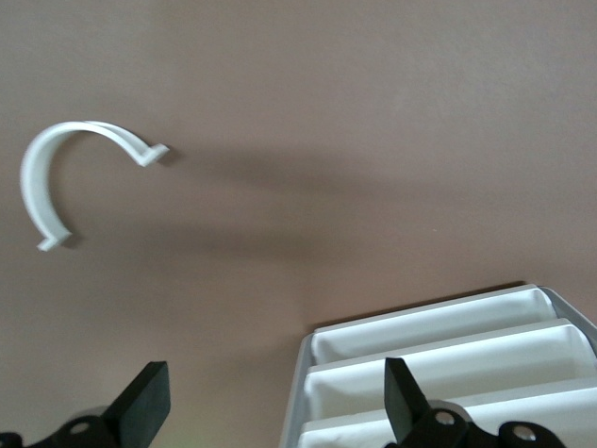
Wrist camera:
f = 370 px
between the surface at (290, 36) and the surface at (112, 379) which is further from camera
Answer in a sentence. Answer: My answer is the surface at (112, 379).
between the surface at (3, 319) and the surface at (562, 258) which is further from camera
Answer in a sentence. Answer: My answer is the surface at (3, 319).
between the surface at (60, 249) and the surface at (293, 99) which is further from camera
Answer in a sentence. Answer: My answer is the surface at (60, 249).
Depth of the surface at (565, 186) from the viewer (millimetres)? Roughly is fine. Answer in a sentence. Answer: I'd say 362 mm.
